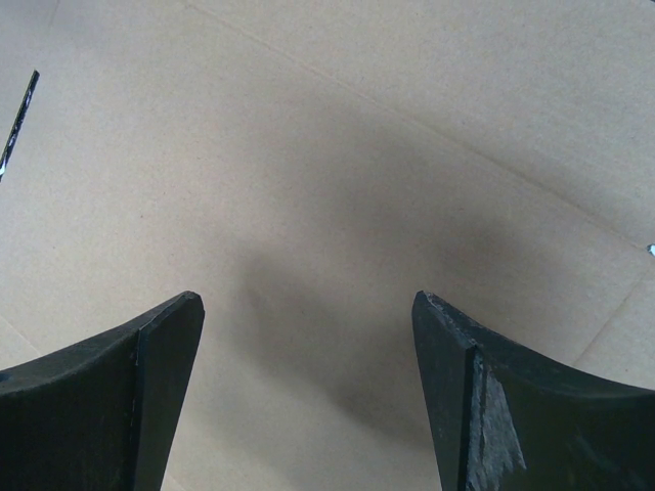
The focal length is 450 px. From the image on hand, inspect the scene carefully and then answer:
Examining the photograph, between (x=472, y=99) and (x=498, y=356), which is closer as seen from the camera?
(x=498, y=356)

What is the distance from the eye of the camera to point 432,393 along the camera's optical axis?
0.410ft

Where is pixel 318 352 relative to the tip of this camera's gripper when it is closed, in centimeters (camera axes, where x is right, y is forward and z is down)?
(0.5, 1.9, 2.1)

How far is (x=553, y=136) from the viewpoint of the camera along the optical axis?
139 mm

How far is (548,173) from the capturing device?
14.0 centimetres

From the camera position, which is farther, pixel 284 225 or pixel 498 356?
pixel 284 225

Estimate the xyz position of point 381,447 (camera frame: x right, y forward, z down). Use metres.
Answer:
(0.020, 0.161, 0.074)

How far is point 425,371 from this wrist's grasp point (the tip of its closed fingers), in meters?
0.045

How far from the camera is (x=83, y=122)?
20.3cm

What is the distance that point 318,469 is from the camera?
16.9 centimetres

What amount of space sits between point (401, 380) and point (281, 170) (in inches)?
3.51

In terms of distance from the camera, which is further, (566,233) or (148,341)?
(566,233)

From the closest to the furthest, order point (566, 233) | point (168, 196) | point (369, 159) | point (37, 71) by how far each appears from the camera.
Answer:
point (566, 233) < point (369, 159) < point (168, 196) < point (37, 71)

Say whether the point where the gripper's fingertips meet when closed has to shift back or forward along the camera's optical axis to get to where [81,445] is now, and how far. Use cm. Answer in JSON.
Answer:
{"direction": "back", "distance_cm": 7.3}

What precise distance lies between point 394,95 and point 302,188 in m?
0.047

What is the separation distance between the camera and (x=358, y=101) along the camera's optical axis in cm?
15.9

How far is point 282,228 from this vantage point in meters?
0.171

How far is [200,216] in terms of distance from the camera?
183mm

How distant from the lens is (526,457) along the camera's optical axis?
0.224 ft

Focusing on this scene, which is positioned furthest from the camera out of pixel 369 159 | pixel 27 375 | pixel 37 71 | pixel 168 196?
pixel 37 71

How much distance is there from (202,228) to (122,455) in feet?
0.345

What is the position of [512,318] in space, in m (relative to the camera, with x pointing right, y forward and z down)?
(0.061, 0.145, 0.024)

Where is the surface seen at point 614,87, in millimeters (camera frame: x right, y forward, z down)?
(86, 133, -48)

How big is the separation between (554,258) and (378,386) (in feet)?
0.243

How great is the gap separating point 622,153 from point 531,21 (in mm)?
50

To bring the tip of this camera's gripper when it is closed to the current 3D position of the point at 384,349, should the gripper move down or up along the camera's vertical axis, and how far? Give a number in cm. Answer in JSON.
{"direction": "down", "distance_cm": 1.8}

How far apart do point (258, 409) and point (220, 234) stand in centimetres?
7.2
